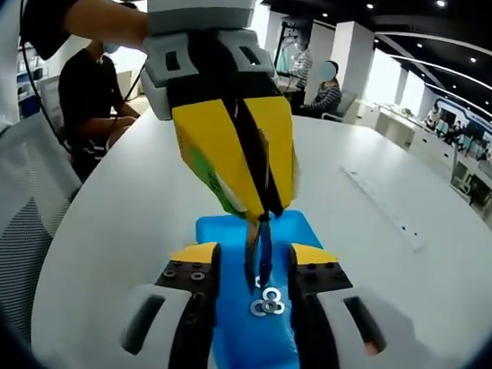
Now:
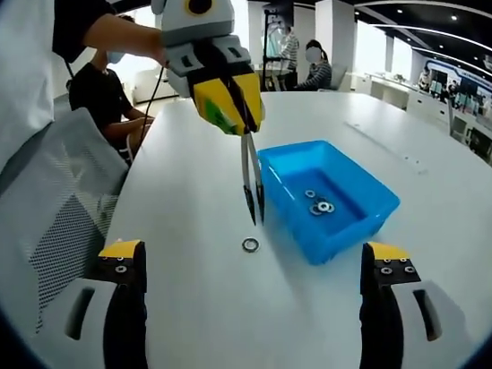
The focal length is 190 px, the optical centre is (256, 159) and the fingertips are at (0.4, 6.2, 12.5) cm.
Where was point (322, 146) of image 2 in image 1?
[295, 218]
